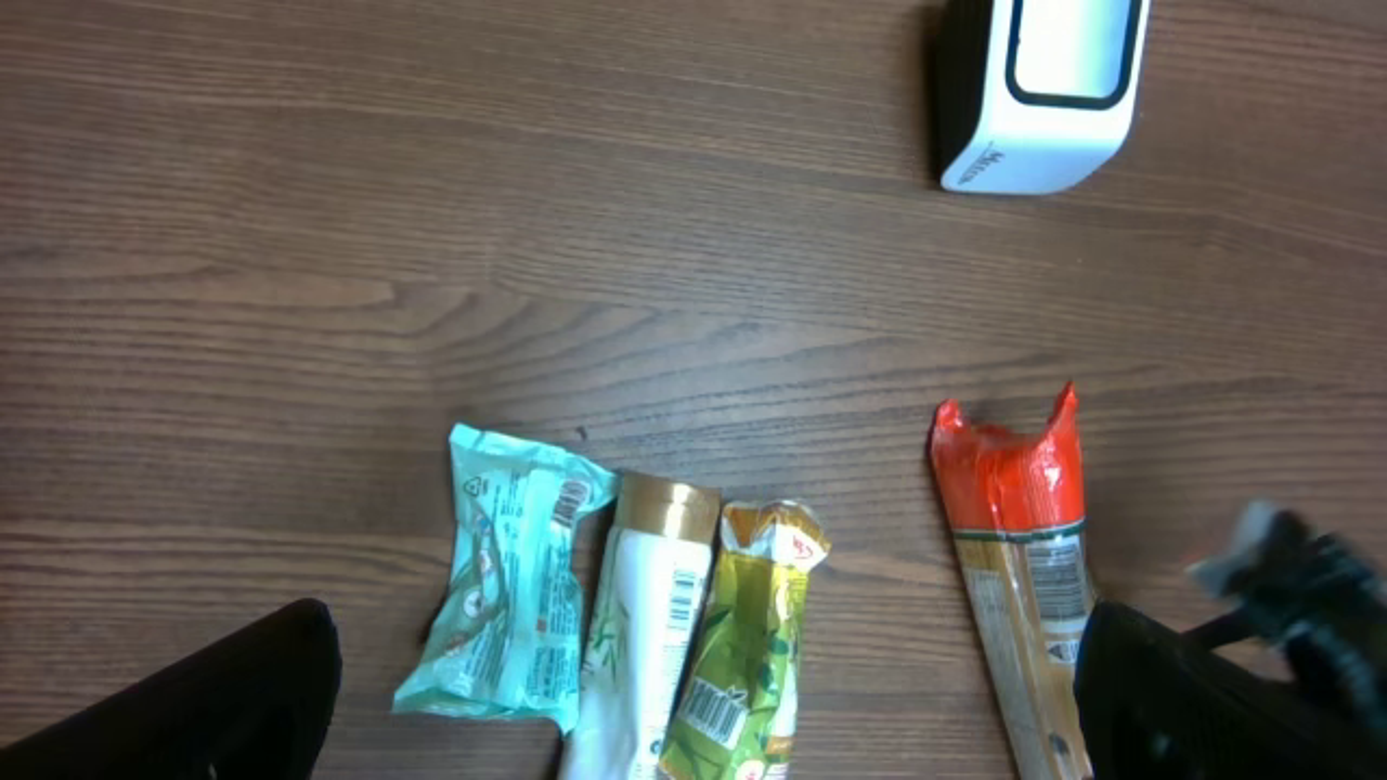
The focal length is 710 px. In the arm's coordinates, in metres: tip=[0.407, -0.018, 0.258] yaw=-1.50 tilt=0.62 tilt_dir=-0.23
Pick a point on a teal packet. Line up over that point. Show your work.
Teal packet: pixel (503, 653)
Where the gripper would land: (586, 530)
Error right in the picture ≈ -0.024 m
Error up in the picture ≈ 0.002 m
Picture right, in the arm's axes = (cos(yaw), sin(yaw)) = (cos(-1.50), sin(-1.50)) = (0.071, -0.997)
Picture up, in the arm's axes = (-sin(yaw), cos(yaw)) = (0.997, 0.071)
Move = error right × picture right + error up × picture up = -0.024 × (0.071, -0.997) + 0.002 × (0.997, 0.071) = (0.000, 0.024) m
New position = tip + move = (0.407, -0.018) + (0.000, 0.024) = (0.407, 0.006) m
Distance to move = √(0.000² + 0.024²) = 0.024 m
Lined up to begin with (within 0.02 m)? 0.024 ≥ 0.02, so no
